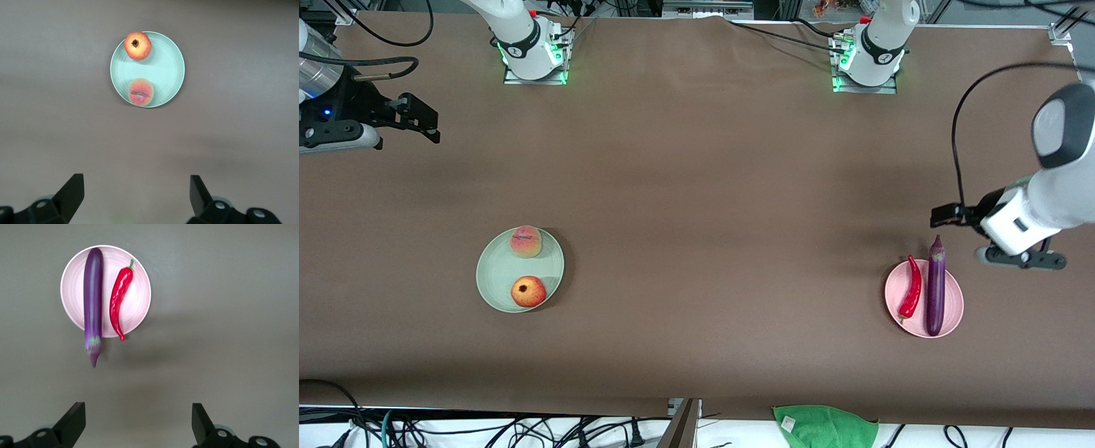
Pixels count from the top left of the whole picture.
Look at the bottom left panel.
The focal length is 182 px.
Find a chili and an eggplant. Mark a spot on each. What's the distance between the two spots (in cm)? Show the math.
Chili: pixel (120, 299), depth ≈ 40.6 cm
Eggplant: pixel (92, 299), depth ≈ 38.3 cm
Difference in the image plane ≈ 5.5 cm
Depth difference = 40.6 − 38.3 = 2.3 cm
Distance = √(difference in the image plane² + depth difference²) = √(5.5² + 2.3²) = 6.0 cm
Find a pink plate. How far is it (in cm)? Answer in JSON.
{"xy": [141, 301], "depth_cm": 42.0}
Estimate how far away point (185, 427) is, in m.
0.518
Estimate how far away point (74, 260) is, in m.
0.384
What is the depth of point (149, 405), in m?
0.496
